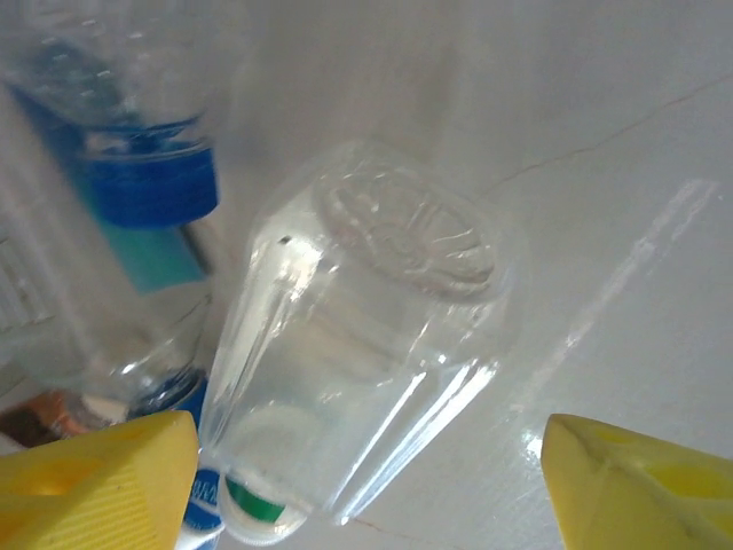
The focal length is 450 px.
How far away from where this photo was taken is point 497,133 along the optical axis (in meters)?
0.118

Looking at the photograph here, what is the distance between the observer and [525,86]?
111 millimetres

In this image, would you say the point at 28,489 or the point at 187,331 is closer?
the point at 28,489

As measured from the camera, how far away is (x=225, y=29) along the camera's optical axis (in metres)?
0.127

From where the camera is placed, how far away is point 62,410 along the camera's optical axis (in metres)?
0.183

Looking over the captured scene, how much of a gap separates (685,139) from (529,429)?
0.103m

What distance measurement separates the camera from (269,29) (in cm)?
12.3

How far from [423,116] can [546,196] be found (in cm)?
4.0

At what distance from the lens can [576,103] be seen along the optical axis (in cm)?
10.9

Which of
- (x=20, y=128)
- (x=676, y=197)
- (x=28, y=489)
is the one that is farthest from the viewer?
(x=20, y=128)

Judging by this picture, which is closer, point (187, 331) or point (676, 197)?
point (676, 197)

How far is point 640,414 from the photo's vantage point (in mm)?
143

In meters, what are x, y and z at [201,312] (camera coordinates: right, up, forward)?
(-0.065, -0.015, 0.179)

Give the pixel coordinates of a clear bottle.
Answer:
(355, 355)

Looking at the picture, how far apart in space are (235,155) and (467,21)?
79 mm

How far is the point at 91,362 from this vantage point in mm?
135

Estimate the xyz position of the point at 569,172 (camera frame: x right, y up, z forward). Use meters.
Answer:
(0.054, 0.027, 0.117)

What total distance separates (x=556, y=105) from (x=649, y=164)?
0.090ft
